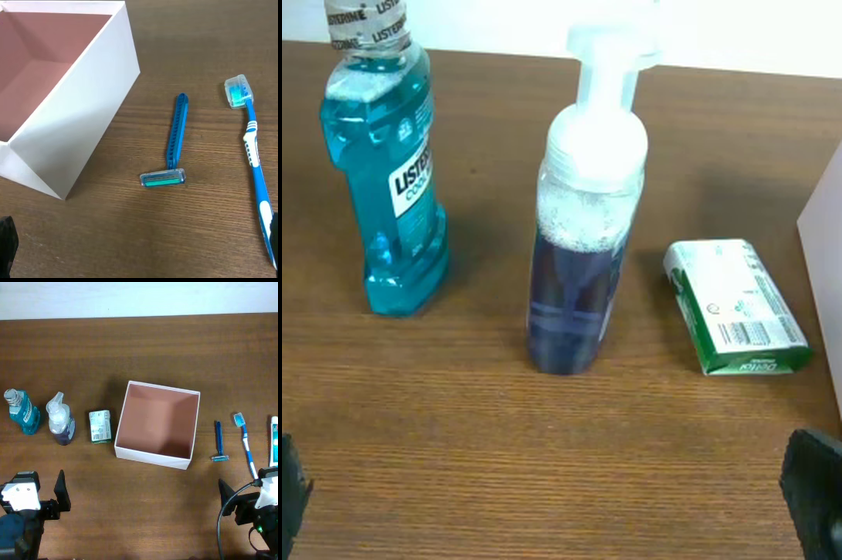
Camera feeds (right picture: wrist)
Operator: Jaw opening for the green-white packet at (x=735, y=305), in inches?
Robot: around 2.2 in
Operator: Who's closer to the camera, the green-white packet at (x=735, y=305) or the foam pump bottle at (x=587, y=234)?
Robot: the foam pump bottle
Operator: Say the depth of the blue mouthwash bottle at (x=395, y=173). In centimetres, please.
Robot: around 23.1 cm
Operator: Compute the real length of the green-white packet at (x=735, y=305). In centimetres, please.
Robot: around 8.7 cm
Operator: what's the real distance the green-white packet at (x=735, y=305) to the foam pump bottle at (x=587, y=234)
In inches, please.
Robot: around 4.7 in
